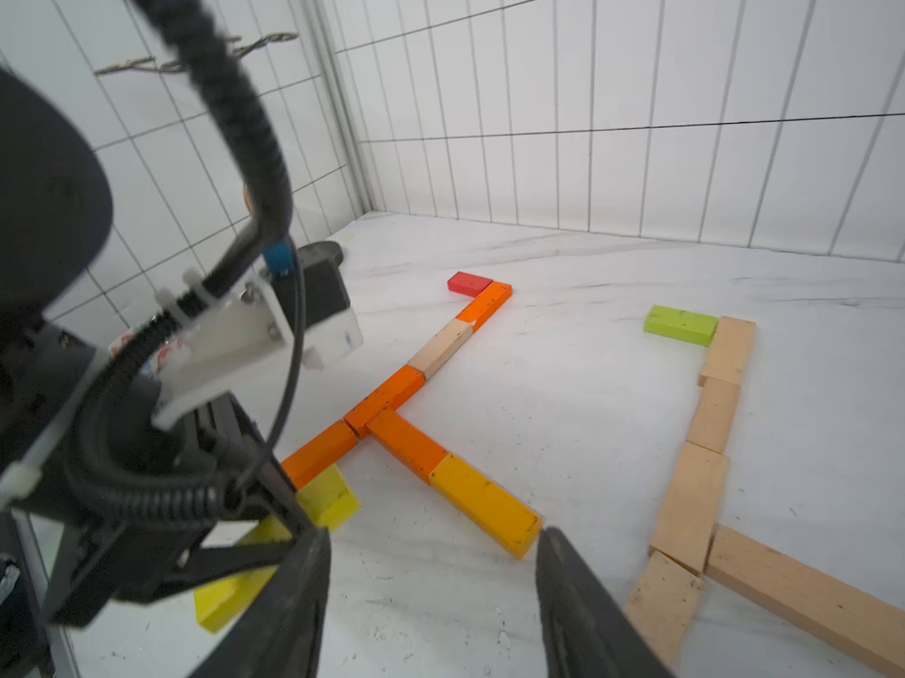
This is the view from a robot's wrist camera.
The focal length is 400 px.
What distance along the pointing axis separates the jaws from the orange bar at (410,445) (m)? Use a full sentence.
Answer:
The forward distance from the fingertips along the gripper's axis to the orange bar at (410,445) is 0.212 m.
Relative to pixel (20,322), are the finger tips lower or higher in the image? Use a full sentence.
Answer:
The finger tips are lower in the image.
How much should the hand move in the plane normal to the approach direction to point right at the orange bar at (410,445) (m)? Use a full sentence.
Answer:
It's 0.022 m left and 0.164 m down in the gripper's frame.
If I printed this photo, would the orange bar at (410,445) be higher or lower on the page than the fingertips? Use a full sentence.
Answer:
In the photo, the orange bar at (410,445) appears higher than the fingertips.
